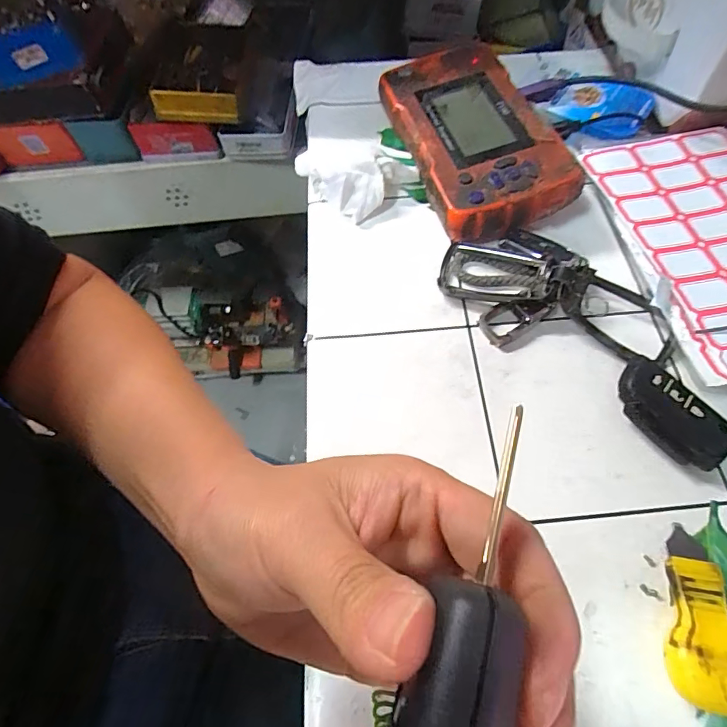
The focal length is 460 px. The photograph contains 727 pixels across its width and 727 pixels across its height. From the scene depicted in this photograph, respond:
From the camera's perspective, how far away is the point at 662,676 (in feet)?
0.670

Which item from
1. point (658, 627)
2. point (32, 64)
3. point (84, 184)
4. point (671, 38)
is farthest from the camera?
point (84, 184)

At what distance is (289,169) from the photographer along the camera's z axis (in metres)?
0.588

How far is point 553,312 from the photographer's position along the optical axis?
28.9cm

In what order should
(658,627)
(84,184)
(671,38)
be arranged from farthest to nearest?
(84,184) > (671,38) > (658,627)

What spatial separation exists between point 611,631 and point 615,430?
99mm

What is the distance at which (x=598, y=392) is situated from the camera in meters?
0.264

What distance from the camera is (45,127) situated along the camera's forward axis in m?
0.558

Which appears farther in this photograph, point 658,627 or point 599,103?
point 599,103

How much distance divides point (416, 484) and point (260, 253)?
0.896m

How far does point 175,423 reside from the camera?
199 mm

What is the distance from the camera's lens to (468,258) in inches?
12.24

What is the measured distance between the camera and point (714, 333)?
246 millimetres

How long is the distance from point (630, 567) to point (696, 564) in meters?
0.030

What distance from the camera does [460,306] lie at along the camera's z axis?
297mm

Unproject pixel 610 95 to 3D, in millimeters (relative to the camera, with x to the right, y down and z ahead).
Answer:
(197, -214, 343)

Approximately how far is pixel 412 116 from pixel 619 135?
161mm

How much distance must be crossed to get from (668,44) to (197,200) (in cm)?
55.3

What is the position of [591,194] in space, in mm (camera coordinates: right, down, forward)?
(171, -126, 325)

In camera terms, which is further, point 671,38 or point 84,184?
point 84,184

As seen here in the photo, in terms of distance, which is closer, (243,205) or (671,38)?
(671,38)

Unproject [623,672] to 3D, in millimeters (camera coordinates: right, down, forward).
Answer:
(117, 138, 207)

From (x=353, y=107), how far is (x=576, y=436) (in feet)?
1.097
